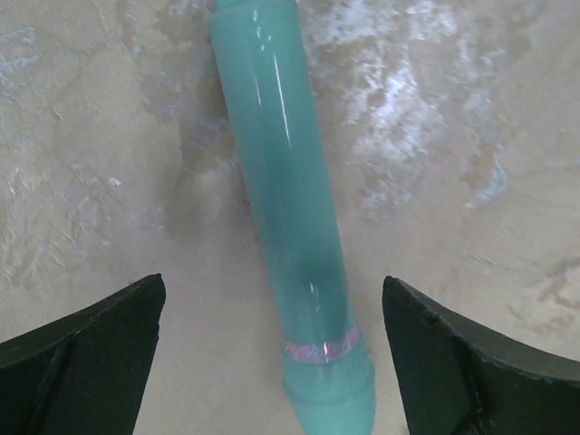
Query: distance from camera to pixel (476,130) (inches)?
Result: approximately 6.9 inches
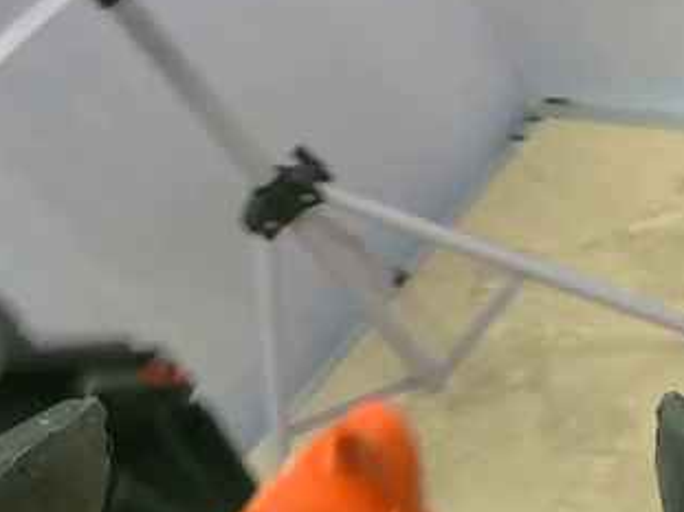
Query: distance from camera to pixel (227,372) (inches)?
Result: approximately 35.4 inches
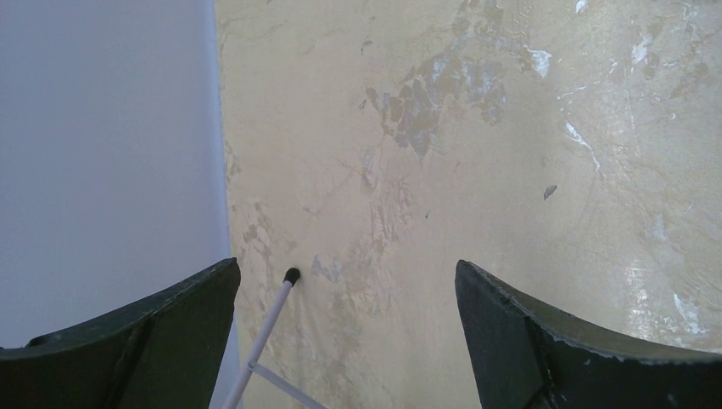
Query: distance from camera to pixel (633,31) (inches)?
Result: approximately 10.5 inches
